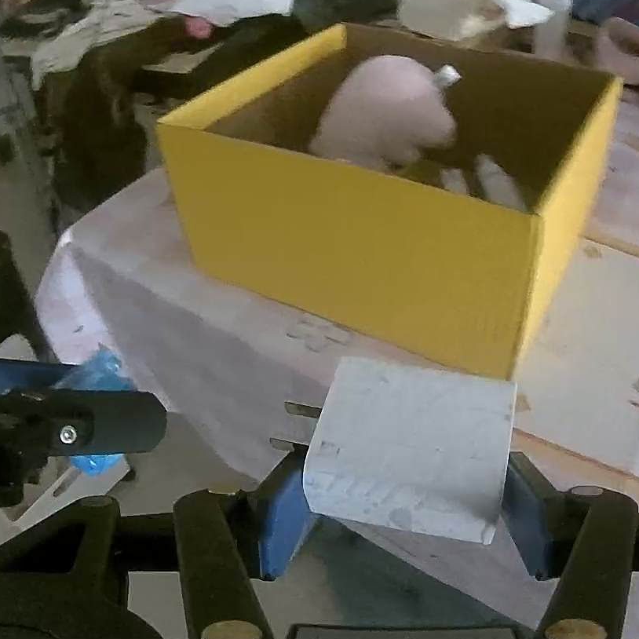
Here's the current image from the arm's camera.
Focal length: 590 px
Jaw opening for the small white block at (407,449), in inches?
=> It's about 1.8 inches across.
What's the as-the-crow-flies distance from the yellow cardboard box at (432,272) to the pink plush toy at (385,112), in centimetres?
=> Straight line: 15.0 centimetres.
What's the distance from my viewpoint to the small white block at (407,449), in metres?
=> 0.132 metres or so.
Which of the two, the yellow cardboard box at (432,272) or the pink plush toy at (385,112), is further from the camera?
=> The pink plush toy is more distant.
